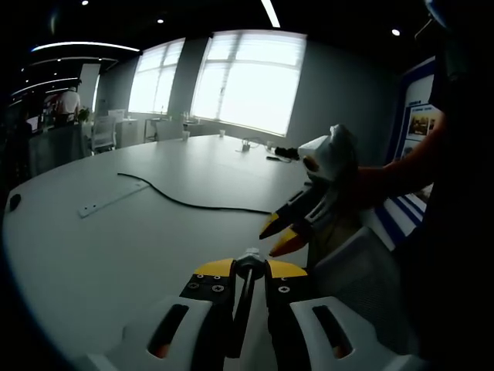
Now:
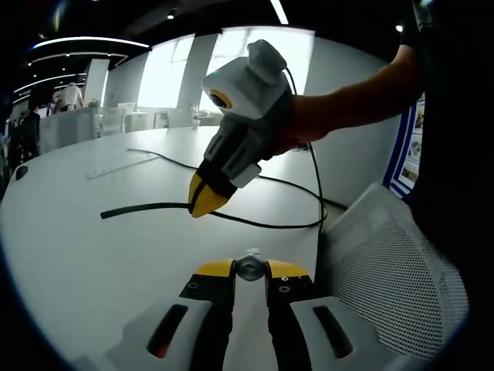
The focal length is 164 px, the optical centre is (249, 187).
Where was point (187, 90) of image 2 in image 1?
[178, 96]
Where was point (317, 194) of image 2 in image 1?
hidden
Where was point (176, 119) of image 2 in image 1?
[165, 129]
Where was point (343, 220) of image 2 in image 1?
[330, 260]
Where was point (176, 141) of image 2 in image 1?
[165, 161]
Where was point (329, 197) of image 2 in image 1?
hidden
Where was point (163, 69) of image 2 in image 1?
[153, 74]
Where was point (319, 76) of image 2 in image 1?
[311, 82]
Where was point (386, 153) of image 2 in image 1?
[378, 158]
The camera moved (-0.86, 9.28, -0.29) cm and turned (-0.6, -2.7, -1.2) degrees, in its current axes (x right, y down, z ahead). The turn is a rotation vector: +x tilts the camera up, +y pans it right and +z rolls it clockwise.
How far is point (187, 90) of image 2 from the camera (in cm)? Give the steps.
Same point in image 1: (178, 96)
Lens distortion: too large to triangulate
Depth ≈ 288.3 cm
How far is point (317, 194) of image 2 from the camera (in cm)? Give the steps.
Same point in image 1: hidden, so can't triangulate
Depth ≈ 54.3 cm
